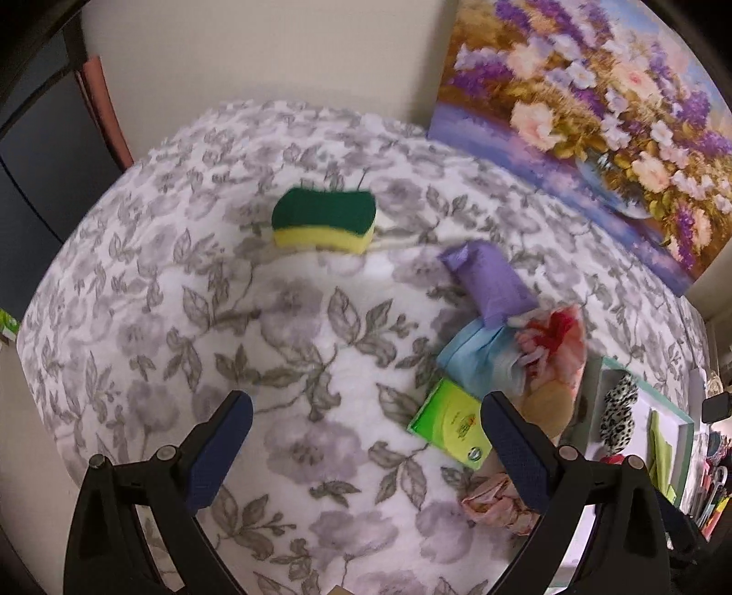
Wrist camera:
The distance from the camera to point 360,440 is one hundred ninety-nine millimetres.
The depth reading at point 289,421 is two hundred two millimetres.
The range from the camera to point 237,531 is one hundred fifty-seven millimetres.
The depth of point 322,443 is one hundred ninety-six millimetres.
